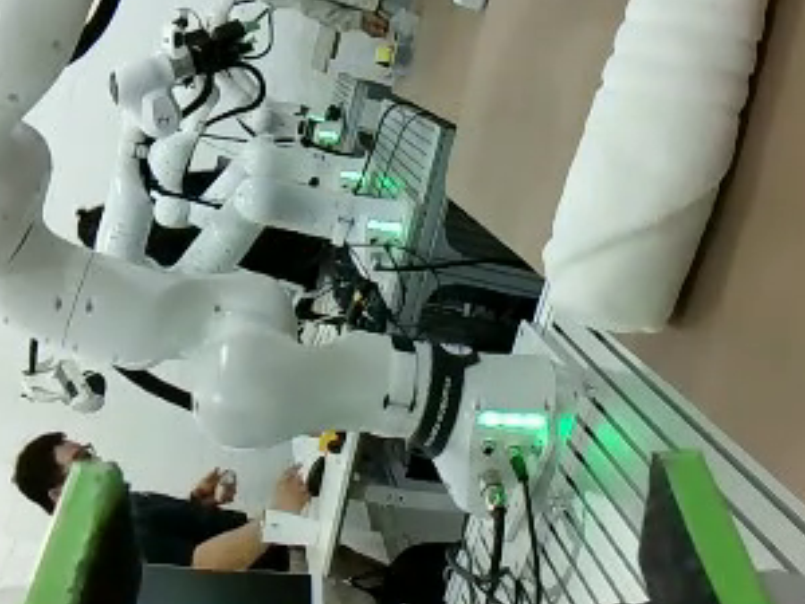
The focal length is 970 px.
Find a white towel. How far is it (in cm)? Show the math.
Position in the image: (661, 143)
Endpoints: (587, 122), (729, 169)
Span in pixels = √((729 − 587)² + (169 − 122)²) = 150 px
True span ≈ 8.5 cm
Depth = focal length × true span / span in pixels = 970 × 8.5 / 150 = 55.0 cm
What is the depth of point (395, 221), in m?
2.31
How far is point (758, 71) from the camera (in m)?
0.52
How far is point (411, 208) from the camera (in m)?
2.31
